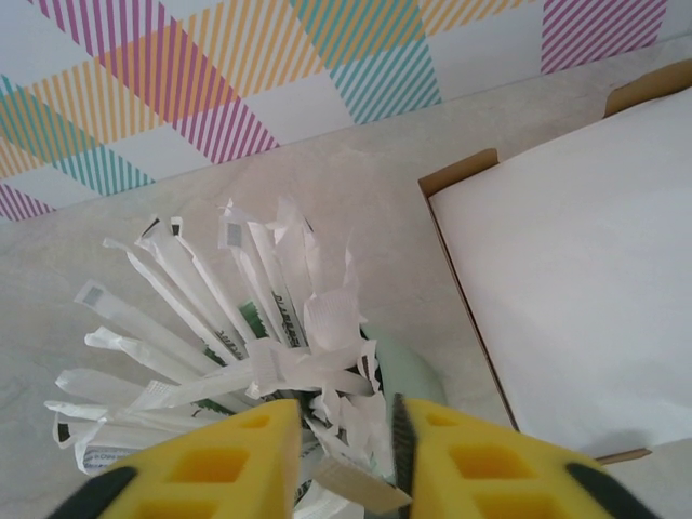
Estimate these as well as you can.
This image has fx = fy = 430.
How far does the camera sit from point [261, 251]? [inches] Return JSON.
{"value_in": 6.3}
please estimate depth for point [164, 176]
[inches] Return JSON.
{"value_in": 20.3}
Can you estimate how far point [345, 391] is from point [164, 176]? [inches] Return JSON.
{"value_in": 18.5}
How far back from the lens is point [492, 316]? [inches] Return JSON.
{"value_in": 11.3}
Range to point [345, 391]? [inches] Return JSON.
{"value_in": 4.9}
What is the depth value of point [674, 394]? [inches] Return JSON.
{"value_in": 9.2}
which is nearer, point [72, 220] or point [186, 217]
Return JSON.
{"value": "point [186, 217]"}
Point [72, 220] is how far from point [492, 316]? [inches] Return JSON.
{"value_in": 21.4}
